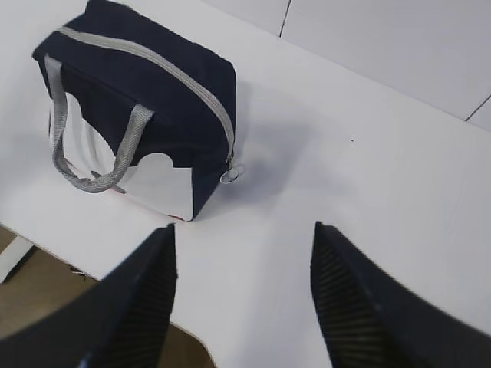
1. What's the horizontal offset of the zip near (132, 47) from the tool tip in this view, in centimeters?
Left 10.9 cm.
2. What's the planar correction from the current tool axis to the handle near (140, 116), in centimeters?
Left 9.4 cm, down 3.0 cm.
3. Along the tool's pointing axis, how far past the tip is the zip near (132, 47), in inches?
12.4 in.
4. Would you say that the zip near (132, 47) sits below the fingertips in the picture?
No.
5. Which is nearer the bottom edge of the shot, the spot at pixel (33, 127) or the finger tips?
The finger tips.
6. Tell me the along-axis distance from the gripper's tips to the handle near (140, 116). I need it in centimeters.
25.4 cm.
